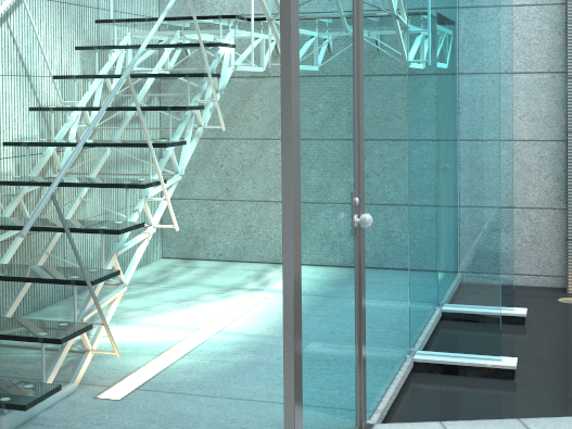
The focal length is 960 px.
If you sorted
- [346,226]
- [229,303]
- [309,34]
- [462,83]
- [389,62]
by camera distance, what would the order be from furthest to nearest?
[229,303]
[462,83]
[389,62]
[346,226]
[309,34]

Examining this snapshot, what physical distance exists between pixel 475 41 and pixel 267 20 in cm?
125

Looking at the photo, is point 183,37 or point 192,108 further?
point 183,37

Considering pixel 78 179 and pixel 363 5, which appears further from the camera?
pixel 78 179

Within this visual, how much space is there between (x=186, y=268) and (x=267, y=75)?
134 cm

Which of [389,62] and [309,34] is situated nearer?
[309,34]

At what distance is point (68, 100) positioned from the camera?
206 inches

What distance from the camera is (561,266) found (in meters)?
5.82

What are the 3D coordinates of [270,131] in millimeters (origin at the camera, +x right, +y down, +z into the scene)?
(-98, -534, 6206)

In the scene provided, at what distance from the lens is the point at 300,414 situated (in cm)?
248

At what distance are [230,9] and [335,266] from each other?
3.66 metres

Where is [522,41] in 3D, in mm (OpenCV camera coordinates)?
(1412, -1028, 5708)

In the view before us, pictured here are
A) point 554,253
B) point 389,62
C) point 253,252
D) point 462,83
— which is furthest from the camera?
point 253,252

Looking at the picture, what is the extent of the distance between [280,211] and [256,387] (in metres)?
2.60

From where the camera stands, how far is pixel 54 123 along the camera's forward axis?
510 centimetres

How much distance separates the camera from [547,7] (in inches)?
222

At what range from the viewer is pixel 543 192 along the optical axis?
228 inches

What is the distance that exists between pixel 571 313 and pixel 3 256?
2.91 m

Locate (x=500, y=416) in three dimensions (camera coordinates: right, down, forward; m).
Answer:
(0.77, 0.72, 3.60)

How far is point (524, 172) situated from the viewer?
19.0ft

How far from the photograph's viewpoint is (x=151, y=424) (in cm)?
335

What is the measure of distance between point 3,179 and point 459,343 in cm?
210

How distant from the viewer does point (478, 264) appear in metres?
4.07
